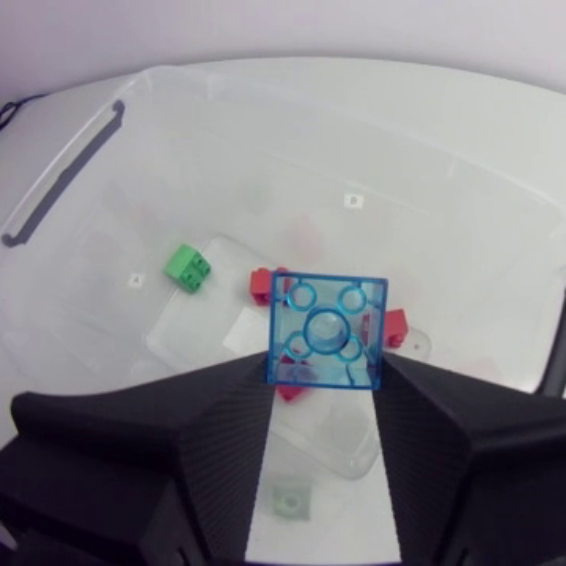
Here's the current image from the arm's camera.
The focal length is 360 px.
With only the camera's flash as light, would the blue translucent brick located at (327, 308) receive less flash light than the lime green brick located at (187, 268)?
no
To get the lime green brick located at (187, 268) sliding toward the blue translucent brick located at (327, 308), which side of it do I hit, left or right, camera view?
left
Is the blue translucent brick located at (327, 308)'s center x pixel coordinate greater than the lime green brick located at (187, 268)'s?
yes
